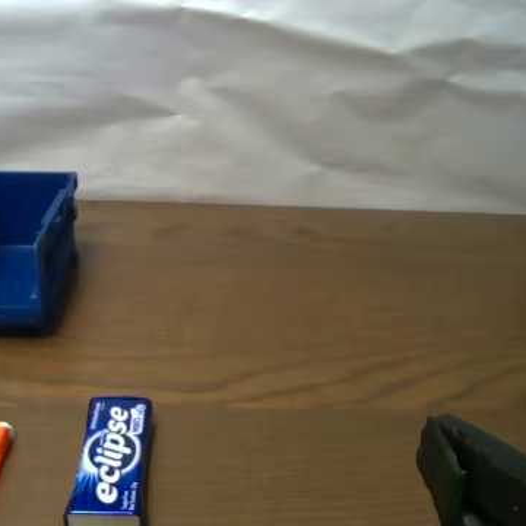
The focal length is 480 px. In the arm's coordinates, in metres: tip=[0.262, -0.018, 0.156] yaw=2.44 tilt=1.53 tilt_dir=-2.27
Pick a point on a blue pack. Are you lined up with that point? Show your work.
Blue pack: at (108, 496)
Going straight down, the gripper lands: below the picture
Error right in the picture ≈ -0.041 m
Error up in the picture ≈ 0.074 m
Picture right, in the arm's axes = (cos(yaw), sin(yaw)) = (cos(2.44), sin(2.44)) = (-0.764, 0.645)
Picture up, in the arm's axes = (-sin(yaw), cos(yaw)) = (-0.645, -0.764)
Move = error right * picture right + error up * picture up = -0.041 * (-0.764, 0.645) + 0.074 * (-0.645, -0.764) = (-0.016, -0.083) m
Target = tip + move = (0.262, -0.018) + (-0.016, -0.083) = (0.246, -0.101) m
Length of the move = sqrt((-0.016)^2 + (-0.083)^2) = 0.085 m
Lined up (within 0.02 m)? 0.085 >= 0.02, so no
